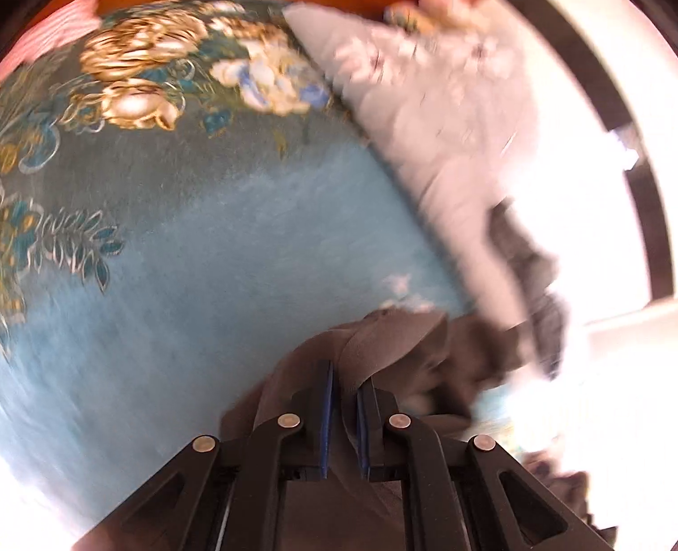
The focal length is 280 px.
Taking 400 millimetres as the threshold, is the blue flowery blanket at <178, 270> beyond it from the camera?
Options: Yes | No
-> No
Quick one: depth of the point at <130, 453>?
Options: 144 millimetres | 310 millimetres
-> 144 millimetres
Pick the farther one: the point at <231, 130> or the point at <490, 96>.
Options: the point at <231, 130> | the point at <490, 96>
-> the point at <490, 96>
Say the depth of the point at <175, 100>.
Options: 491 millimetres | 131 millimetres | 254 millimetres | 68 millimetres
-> 254 millimetres
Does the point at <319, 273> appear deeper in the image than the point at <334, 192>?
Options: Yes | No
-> No
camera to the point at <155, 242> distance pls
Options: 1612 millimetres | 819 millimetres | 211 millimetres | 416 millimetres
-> 211 millimetres
